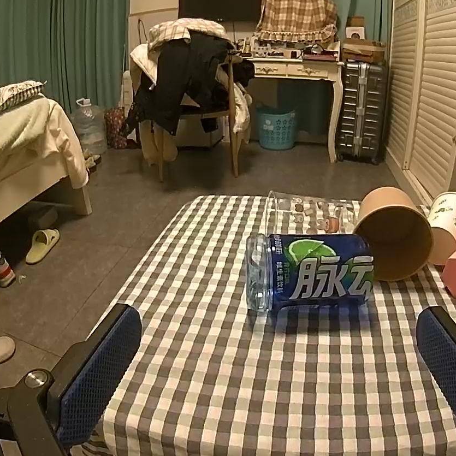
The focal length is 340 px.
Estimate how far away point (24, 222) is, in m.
1.412
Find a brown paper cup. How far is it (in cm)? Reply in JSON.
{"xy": [392, 224], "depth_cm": 37.2}
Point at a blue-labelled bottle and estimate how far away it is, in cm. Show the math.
Location: (291, 271)
Opposite edges: (246, 273), (372, 271)
Size in pixels = sqrt((372 - 246)^2 + (273 - 271)^2) = 126 px
Actual size: about 10.9 cm
Depth = focal length * actual size / size in pixels = 340 * 10.9 / 126 = 29.4 cm
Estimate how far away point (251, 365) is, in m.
0.247
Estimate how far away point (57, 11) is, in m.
2.448
